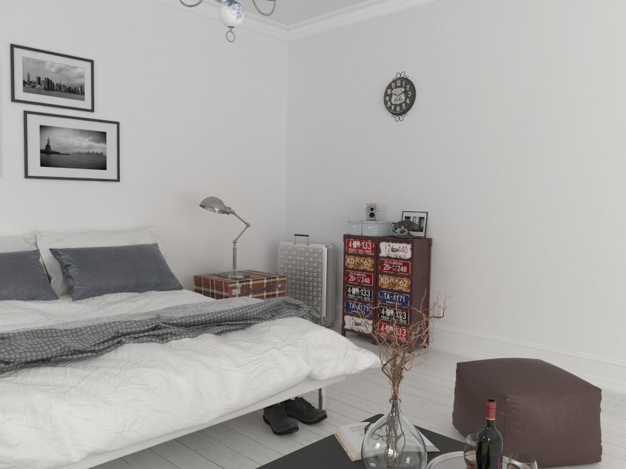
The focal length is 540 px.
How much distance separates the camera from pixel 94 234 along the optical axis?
13.4 feet

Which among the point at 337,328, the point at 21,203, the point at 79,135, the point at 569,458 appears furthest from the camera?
the point at 337,328

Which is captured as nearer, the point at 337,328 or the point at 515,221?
the point at 515,221

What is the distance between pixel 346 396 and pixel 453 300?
1466 millimetres

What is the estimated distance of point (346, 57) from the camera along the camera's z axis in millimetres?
5147

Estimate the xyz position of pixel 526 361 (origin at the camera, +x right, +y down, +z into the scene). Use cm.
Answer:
(110, 66, 279)

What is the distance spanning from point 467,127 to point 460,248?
3.18 ft

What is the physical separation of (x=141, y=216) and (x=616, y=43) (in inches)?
149

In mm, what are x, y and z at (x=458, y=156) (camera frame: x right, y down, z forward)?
(1171, -633, 4372)

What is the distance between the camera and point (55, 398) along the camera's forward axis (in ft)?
6.48

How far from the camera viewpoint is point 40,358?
2254 millimetres

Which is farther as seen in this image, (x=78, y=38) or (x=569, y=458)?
(x=78, y=38)

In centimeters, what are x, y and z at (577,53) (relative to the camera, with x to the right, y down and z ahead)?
(182, -124, 372)

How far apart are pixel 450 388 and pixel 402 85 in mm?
2563

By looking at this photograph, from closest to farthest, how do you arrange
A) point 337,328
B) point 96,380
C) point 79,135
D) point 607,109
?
point 96,380 → point 607,109 → point 79,135 → point 337,328

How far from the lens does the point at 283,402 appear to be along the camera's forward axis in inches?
121

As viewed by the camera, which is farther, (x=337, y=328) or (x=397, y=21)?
(x=337, y=328)

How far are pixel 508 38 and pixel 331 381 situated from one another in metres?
2.85

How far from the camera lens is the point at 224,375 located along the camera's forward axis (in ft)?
8.05

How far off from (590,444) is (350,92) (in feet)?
11.9

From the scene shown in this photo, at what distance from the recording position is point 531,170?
3.97m

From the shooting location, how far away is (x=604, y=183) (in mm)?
3632

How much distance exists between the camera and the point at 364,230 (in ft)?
15.5
